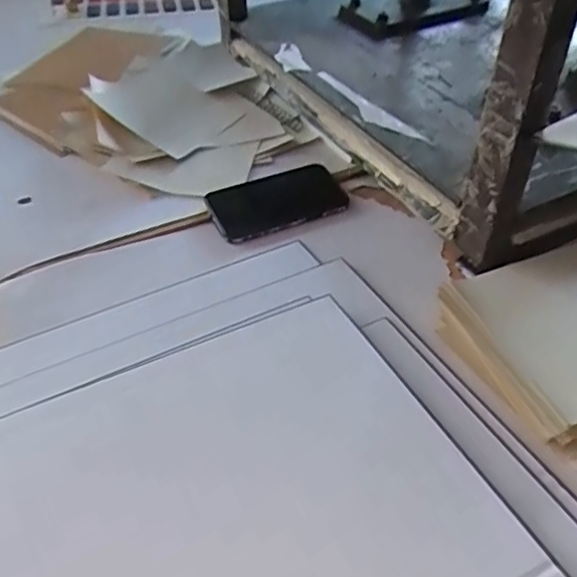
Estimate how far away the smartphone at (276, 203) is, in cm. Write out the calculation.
Opposite edges: (213, 221), (339, 184)
Actual span across the view ≈ 14.3 cm
Span in pixels = √((339 - 213)² + (221 - 184)²) = 131 px
Focal length ≈ 610 px
Depth = focal length · actual span / span in pixels = 610 · 14.3 / 131 = 66.6 cm
